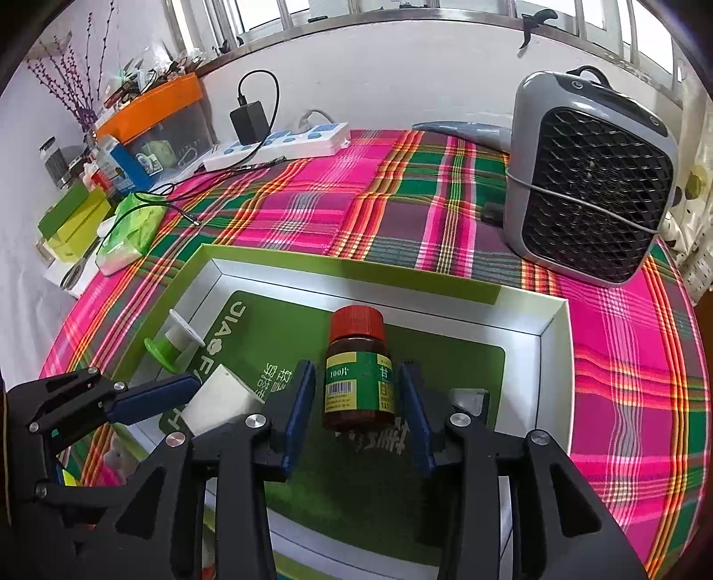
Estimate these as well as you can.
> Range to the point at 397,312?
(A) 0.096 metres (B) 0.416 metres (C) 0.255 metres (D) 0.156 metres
(D) 0.156 metres
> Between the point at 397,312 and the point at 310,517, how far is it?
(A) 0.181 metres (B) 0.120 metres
(B) 0.120 metres
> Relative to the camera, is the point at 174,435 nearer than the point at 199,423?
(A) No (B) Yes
(B) Yes
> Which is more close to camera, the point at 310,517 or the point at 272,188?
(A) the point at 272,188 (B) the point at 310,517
(B) the point at 310,517
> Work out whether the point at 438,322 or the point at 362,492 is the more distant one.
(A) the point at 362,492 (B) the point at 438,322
(B) the point at 438,322
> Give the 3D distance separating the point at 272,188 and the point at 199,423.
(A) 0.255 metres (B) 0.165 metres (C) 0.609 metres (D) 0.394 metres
(A) 0.255 metres
